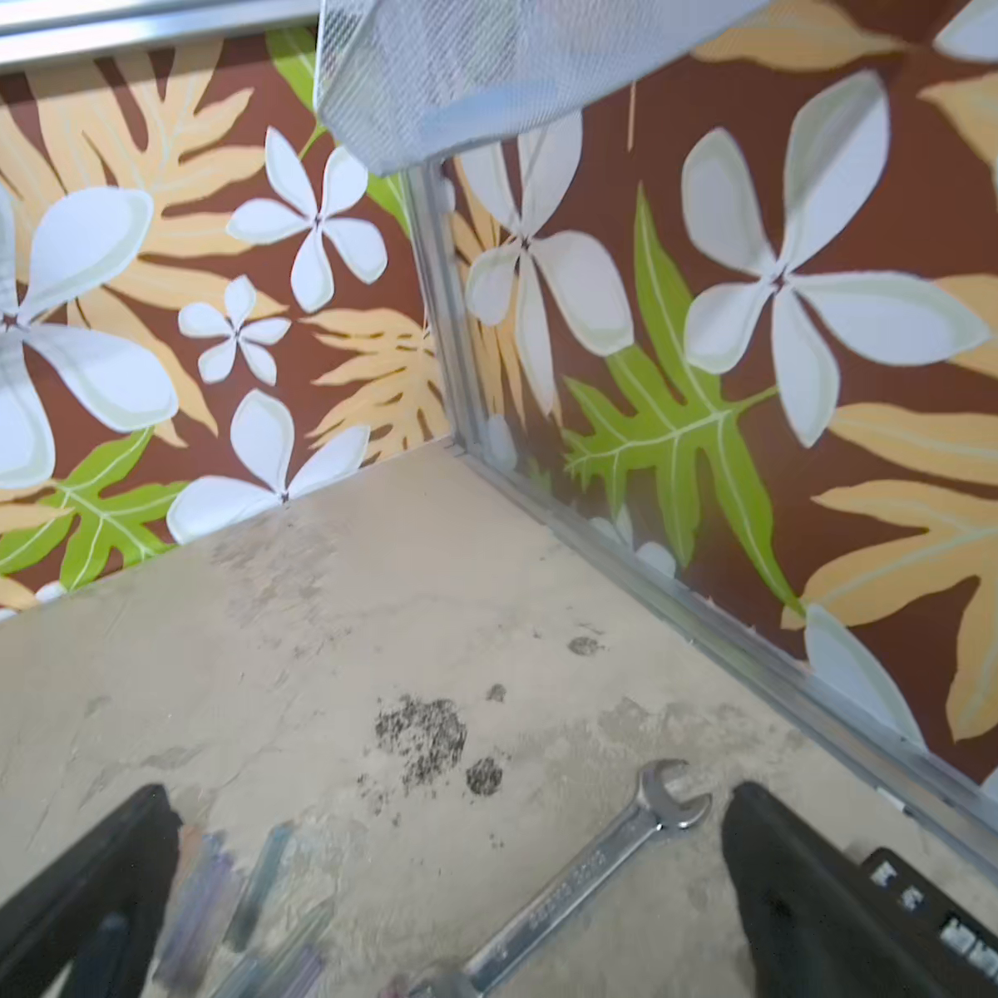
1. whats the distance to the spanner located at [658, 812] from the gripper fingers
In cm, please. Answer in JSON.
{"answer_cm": 19.1}
